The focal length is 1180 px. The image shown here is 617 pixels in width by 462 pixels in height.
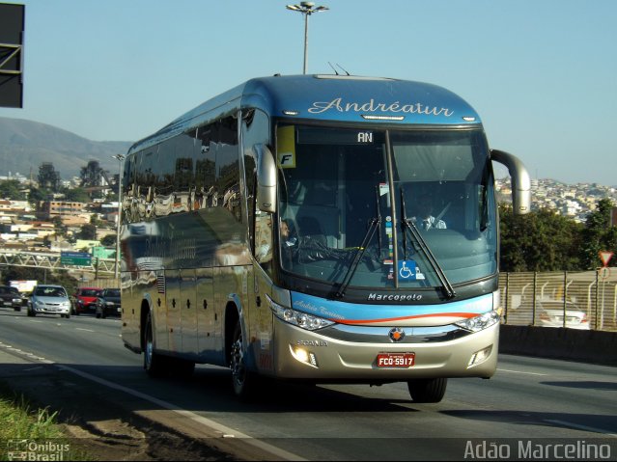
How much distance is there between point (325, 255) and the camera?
12031 millimetres

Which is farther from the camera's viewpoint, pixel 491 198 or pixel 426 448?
pixel 491 198

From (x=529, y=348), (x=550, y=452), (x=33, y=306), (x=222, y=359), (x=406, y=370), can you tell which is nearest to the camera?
(x=550, y=452)

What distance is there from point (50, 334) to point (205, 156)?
1987cm

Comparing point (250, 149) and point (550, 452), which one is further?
point (250, 149)

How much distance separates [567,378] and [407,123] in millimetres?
8322

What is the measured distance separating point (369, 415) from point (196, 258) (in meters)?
4.09

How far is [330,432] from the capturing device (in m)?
11.0

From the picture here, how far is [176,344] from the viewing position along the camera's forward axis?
55.5 ft

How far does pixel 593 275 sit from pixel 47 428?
21.3m

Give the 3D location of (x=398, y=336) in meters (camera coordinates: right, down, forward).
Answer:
(0.91, 1.06, 11.88)

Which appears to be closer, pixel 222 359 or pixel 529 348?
pixel 222 359

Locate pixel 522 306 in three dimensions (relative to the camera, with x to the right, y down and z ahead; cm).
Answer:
(585, 206, 3216)

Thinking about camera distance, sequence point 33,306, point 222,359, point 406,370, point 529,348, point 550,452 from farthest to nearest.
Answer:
point 33,306, point 529,348, point 222,359, point 406,370, point 550,452

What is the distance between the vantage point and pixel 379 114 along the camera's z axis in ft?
41.5

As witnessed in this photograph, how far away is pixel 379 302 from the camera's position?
1189cm

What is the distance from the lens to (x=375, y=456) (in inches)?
373

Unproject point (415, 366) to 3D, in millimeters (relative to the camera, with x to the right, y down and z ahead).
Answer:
(1087, 1380, 11946)

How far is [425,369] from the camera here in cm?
1202

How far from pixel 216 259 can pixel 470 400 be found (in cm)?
360

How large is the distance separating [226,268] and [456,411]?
10.5ft

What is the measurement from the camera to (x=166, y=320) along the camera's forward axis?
17640 millimetres

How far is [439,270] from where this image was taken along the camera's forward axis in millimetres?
12079
